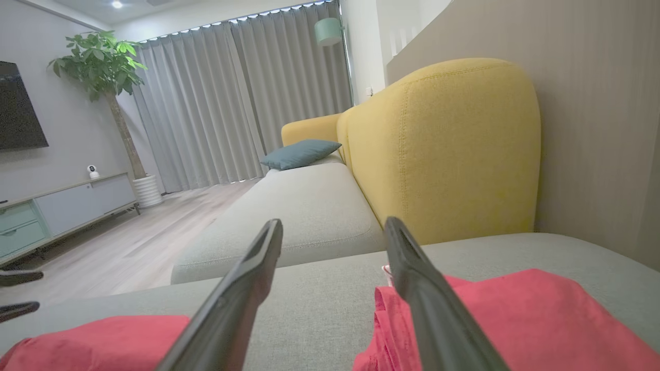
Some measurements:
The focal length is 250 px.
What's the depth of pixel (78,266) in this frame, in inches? 64.4 in.
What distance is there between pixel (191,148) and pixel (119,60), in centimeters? 129.5 cm.
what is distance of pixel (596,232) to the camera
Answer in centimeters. 43.1 cm.
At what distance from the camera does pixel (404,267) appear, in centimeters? 8.4 cm.
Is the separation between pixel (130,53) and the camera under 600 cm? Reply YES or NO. YES.
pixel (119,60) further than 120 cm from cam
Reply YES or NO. YES.
